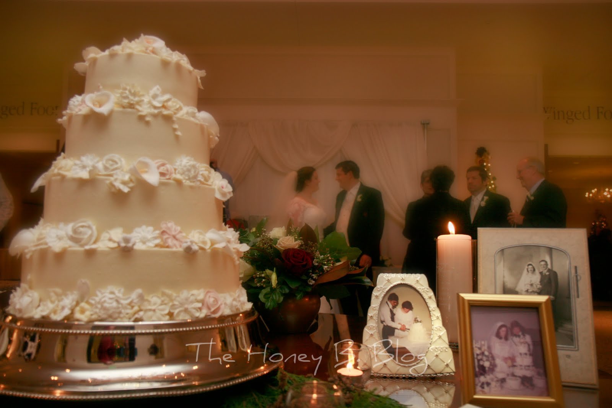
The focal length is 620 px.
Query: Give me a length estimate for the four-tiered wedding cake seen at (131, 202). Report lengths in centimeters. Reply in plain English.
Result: 52.0 centimeters or so.
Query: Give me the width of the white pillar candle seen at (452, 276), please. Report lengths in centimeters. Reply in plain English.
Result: It measures about 6.8 centimeters.
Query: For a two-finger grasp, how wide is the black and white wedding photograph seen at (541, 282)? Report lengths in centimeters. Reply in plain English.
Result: 12.1 centimeters, roughly.
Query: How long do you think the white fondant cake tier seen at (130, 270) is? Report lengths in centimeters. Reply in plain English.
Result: Around 38.2 centimeters long.
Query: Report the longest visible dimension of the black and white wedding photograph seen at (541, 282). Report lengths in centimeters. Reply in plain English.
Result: I'd say 19.6 centimeters.
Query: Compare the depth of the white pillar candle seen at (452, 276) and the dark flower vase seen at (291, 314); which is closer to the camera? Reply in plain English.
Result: The white pillar candle, by the look of it.
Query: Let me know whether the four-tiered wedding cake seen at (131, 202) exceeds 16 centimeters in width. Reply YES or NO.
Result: YES.
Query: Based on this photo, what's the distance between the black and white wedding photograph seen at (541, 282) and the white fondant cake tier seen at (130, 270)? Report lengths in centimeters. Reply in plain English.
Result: Best guess: 70.5 centimeters.
